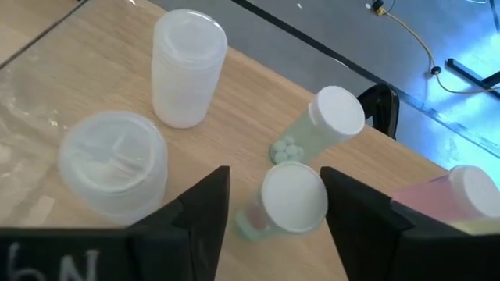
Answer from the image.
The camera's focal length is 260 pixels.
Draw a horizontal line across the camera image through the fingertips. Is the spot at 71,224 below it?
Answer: Yes.
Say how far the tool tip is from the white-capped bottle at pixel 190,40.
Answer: About 7.0 cm straight-line.
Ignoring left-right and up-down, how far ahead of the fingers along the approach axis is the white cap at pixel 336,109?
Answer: Around 1.8 cm to go.
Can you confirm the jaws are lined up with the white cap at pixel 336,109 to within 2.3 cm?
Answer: No.
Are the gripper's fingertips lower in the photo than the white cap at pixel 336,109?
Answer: Yes.
